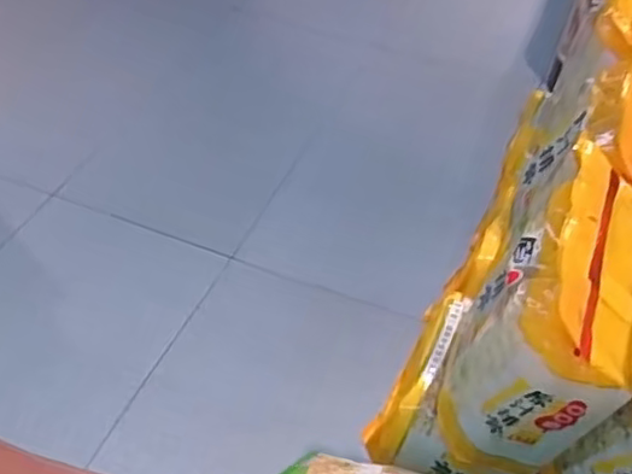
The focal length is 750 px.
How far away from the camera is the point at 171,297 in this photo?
2.001 m

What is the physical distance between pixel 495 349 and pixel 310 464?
16.2 cm

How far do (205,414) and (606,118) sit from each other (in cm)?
138.3

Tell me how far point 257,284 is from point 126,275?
376 millimetres

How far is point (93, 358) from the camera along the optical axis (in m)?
1.920

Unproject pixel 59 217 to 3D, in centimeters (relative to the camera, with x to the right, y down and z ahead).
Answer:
(-75.4, -5.7, 215.3)

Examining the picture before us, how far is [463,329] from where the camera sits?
2.375ft

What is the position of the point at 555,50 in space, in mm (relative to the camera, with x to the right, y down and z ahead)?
(698, -544, 2294)

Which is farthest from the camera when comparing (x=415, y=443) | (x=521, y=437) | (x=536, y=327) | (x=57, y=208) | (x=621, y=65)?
(x=57, y=208)

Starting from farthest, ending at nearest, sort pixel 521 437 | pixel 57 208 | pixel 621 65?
pixel 57 208
pixel 621 65
pixel 521 437

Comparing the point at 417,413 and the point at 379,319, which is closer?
the point at 417,413

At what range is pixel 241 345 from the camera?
1.953 metres

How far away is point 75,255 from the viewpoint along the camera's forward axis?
2.092 metres

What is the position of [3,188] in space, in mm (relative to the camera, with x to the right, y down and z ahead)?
(-951, -147, 2218)

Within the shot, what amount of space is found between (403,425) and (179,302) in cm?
140.0

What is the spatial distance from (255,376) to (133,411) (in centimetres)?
32.4

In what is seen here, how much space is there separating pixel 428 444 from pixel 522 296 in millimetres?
176

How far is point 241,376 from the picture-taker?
6.290 feet

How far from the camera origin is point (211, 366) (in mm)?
1919

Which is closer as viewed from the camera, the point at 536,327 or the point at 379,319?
the point at 536,327

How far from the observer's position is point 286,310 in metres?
1.988

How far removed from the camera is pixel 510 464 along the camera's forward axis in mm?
618

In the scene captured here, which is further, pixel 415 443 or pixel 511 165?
pixel 511 165
